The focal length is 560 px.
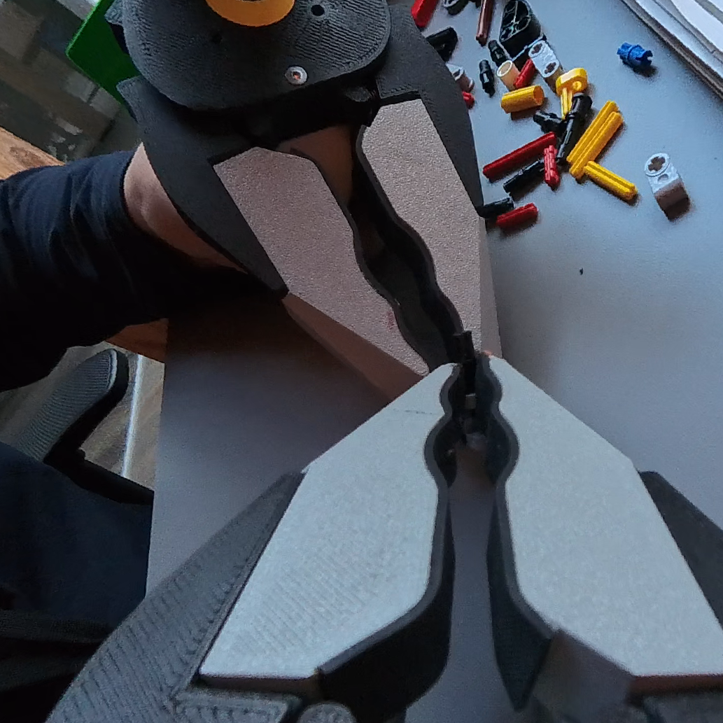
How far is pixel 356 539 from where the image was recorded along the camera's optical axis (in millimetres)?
81

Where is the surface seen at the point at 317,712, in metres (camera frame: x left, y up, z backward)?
(0.004, -0.038, -0.059)

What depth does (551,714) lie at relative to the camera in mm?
122

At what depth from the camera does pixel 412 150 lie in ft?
0.568

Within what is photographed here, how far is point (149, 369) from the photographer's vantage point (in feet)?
8.390

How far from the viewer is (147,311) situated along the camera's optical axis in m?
0.377

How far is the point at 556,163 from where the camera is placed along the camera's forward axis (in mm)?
194

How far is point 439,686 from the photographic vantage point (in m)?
0.150

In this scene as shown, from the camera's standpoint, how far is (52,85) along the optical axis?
4374mm

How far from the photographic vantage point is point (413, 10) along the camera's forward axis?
31.2 centimetres
